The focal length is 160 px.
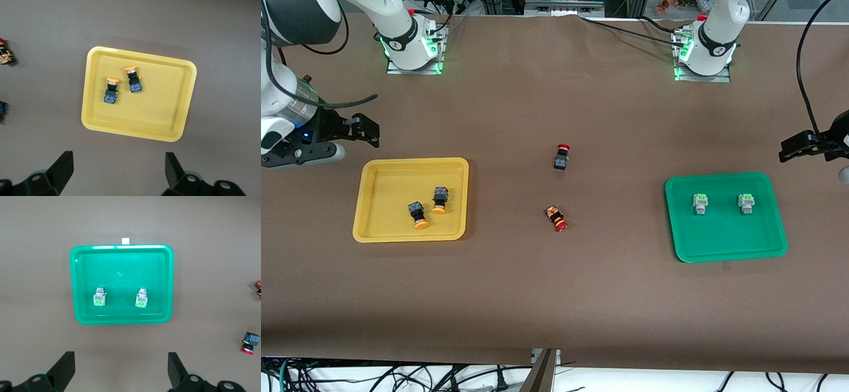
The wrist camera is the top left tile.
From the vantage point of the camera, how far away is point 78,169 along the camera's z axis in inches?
22.81

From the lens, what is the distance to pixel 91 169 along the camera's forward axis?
578 millimetres

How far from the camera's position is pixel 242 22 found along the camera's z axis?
0.468m

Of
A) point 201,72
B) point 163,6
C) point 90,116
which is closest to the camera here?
point 163,6

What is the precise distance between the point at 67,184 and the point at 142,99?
43.5 cm

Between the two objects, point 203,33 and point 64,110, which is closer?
point 203,33

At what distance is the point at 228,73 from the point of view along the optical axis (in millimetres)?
498

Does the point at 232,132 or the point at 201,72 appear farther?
the point at 232,132

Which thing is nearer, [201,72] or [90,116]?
[201,72]

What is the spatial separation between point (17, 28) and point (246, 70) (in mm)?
729

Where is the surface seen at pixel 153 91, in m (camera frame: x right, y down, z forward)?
(0.072, -0.021, 0.517)

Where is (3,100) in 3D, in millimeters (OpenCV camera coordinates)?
(-436, 4, 531)

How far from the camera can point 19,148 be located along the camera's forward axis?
1.865ft

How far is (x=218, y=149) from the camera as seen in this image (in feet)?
1.804

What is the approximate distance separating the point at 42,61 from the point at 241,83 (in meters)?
0.641

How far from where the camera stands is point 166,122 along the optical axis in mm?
536

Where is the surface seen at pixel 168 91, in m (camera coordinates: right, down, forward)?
(0.120, -0.021, 0.515)

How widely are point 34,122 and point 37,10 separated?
36.4 centimetres

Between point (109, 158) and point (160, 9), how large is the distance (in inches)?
20.33

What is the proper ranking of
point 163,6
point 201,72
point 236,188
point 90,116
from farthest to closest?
point 90,116
point 201,72
point 163,6
point 236,188

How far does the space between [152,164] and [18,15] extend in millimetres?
652

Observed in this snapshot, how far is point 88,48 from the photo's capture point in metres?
0.493

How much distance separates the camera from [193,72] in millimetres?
474
